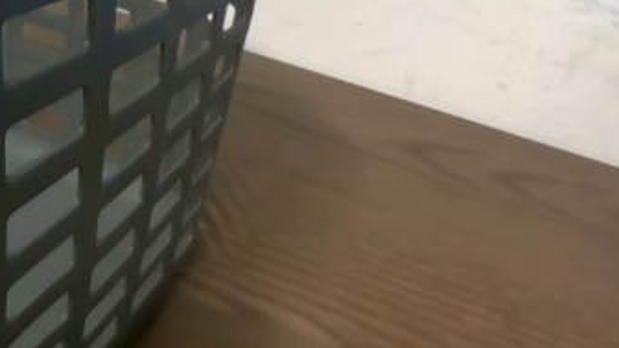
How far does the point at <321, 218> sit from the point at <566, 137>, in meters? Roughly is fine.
0.31 meters
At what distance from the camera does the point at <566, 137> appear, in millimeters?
581 millimeters
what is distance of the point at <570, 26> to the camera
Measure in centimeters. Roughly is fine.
54 centimeters
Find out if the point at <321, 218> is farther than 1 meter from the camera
no
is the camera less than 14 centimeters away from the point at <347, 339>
no
